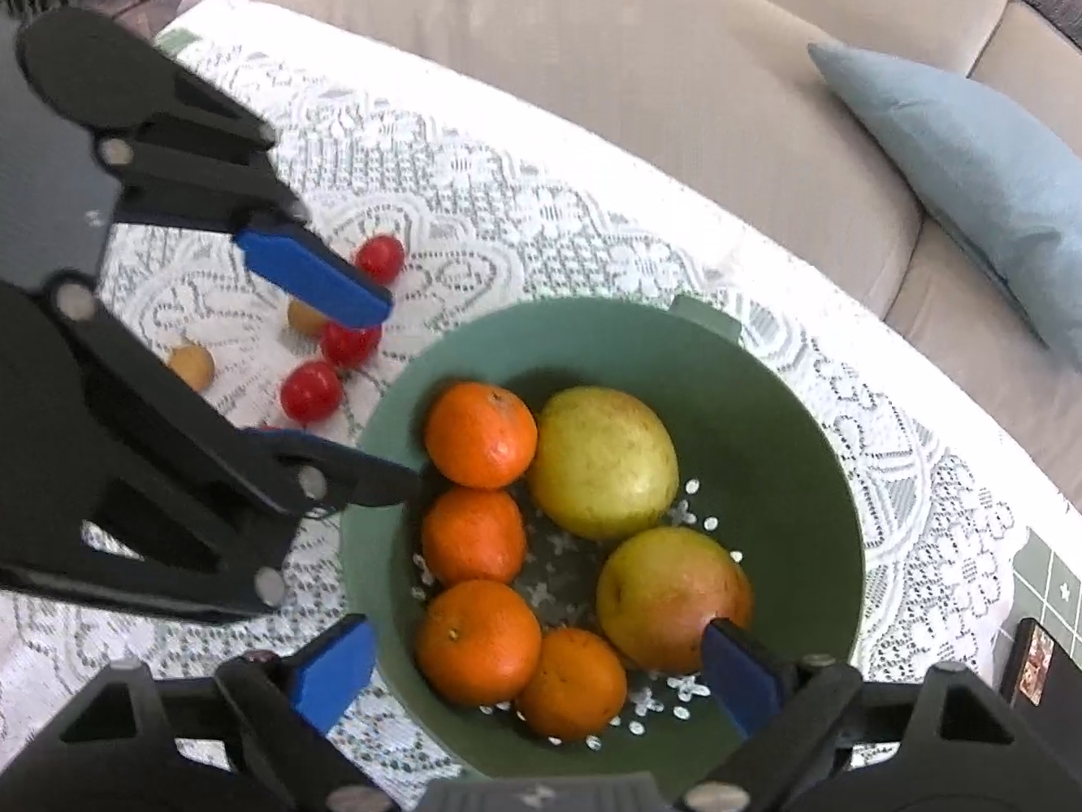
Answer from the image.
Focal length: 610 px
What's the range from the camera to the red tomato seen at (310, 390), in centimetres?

27.4 cm

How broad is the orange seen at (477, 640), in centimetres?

4.3 cm

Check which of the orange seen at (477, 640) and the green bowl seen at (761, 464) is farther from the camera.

the green bowl

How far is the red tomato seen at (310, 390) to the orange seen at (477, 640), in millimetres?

147 mm

